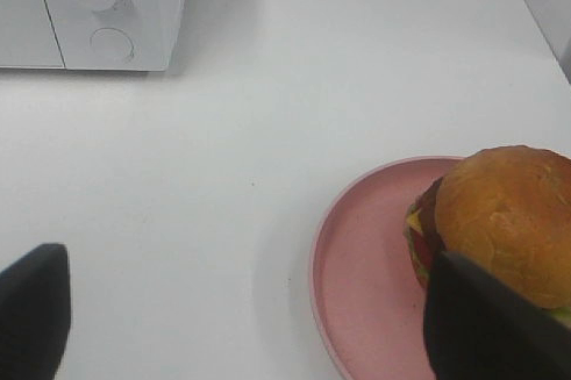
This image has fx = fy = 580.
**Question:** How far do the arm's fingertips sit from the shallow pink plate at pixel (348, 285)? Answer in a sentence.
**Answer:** Measured at the fingertips, my distance to the shallow pink plate at pixel (348, 285) is 262 millimetres.

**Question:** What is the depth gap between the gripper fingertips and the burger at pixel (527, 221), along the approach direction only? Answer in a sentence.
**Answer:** The approach-axis offset between the TCP and the burger at pixel (527, 221) is 164 millimetres.

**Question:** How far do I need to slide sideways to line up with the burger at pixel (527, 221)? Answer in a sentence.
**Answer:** The arm's lateral step to align the jaws with the burger at pixel (527, 221) is 145 millimetres to the right.

